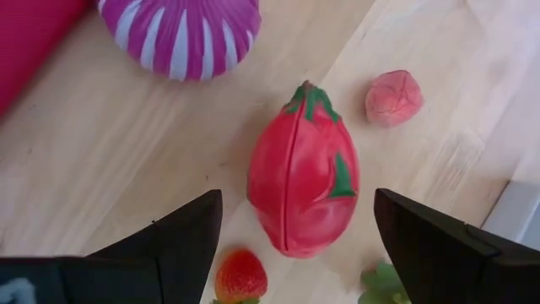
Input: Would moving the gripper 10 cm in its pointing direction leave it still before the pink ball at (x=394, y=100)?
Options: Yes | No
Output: No
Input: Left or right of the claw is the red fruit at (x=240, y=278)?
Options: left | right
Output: left
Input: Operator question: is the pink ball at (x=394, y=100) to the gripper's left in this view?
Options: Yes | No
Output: No
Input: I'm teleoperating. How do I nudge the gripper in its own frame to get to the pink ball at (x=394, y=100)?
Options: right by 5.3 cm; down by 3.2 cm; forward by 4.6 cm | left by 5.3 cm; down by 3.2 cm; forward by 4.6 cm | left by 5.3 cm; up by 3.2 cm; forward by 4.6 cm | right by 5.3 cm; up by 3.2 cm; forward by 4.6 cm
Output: right by 5.3 cm; up by 3.2 cm; forward by 4.6 cm
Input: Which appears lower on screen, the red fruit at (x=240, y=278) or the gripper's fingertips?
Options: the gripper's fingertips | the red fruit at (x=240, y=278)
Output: the red fruit at (x=240, y=278)
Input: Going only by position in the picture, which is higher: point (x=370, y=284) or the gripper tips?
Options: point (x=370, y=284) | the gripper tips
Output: the gripper tips
